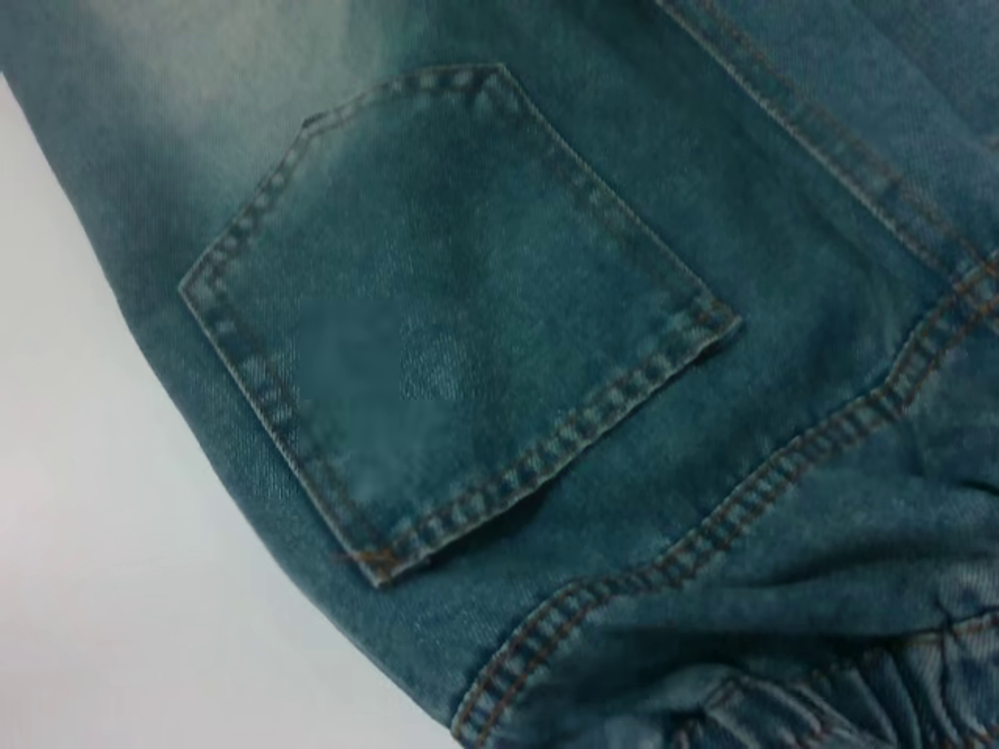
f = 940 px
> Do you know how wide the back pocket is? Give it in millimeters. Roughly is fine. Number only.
115
